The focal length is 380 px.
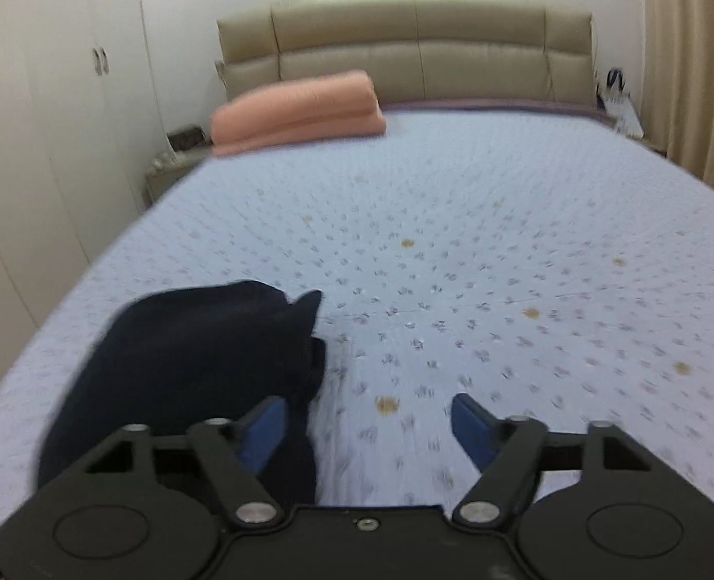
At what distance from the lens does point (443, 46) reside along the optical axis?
4.927 feet

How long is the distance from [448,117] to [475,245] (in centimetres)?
110.7

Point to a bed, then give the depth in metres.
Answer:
(468, 238), 0.543 metres

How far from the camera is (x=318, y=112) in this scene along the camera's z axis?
1.186m

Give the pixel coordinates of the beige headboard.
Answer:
(416, 49)

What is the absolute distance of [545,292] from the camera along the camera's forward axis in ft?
1.371

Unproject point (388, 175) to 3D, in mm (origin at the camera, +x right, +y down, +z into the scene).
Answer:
(69, -255, 821)

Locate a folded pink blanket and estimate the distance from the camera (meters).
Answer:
(299,111), 1.186 meters

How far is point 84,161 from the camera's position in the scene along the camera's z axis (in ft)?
4.233

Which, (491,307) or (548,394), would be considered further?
(491,307)

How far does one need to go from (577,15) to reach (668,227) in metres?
1.610

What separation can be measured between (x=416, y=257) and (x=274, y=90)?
108.9cm

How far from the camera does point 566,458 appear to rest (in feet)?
0.242

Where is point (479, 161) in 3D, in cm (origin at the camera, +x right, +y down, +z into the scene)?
(30.1, -32.3, 87.9)

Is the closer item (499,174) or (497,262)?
(497,262)

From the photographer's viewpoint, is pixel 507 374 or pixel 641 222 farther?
pixel 641 222

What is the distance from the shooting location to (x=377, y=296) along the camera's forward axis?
445 mm

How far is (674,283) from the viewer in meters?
0.403

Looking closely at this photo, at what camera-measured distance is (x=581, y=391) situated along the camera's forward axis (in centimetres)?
29.3

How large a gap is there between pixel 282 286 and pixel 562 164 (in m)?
0.790
